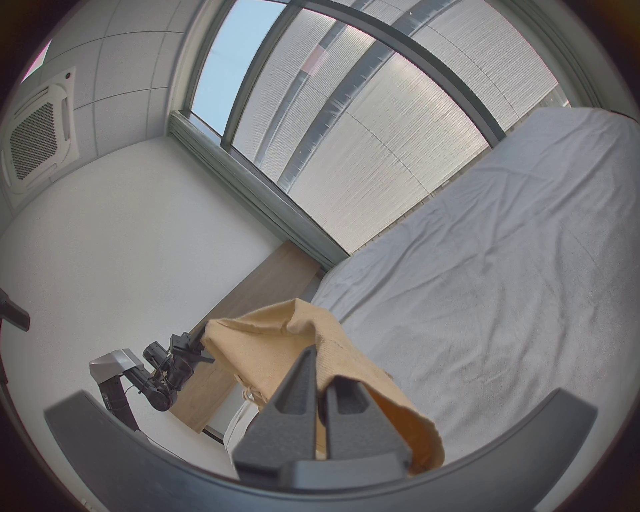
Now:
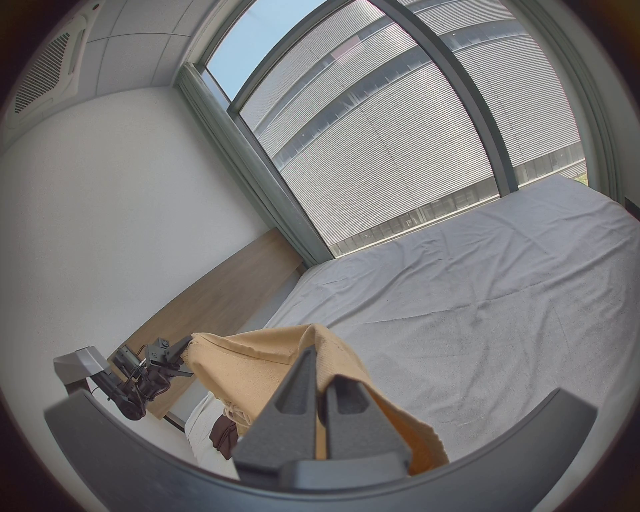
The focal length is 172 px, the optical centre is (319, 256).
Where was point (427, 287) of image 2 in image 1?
[434, 252]
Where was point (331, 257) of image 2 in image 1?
[346, 256]
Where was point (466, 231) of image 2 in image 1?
[464, 191]
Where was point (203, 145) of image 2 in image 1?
[208, 181]
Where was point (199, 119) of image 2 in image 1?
[199, 159]
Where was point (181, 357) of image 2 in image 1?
[200, 342]
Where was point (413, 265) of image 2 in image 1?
[419, 238]
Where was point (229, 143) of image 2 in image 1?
[230, 173]
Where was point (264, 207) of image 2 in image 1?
[274, 223]
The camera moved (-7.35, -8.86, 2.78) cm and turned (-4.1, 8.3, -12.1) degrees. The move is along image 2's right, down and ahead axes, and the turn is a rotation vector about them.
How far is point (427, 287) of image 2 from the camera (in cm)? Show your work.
In image 1: (434, 252)
Lens distortion: too large to triangulate
Depth by eye ≈ 55.3 cm
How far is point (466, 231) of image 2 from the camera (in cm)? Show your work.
In image 1: (464, 191)
Lens distortion: too large to triangulate
Depth by eye ≈ 65.2 cm
